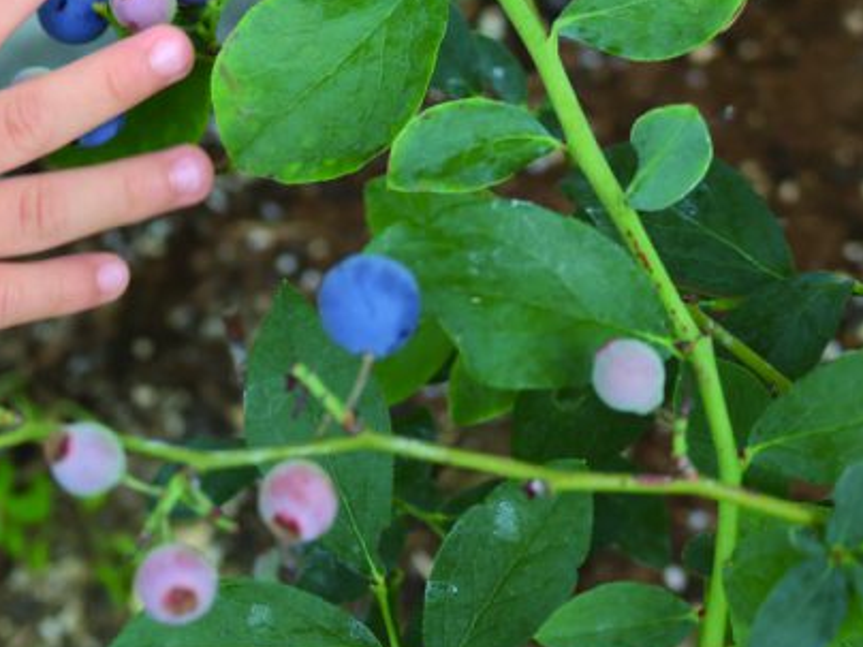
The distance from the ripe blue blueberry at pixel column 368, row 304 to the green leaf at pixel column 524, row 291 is 0.040 m.
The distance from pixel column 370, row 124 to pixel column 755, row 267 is 0.116 m.
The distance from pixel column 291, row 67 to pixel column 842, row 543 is 0.127 m.
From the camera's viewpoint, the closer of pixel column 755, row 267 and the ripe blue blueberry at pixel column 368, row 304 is the ripe blue blueberry at pixel column 368, row 304.
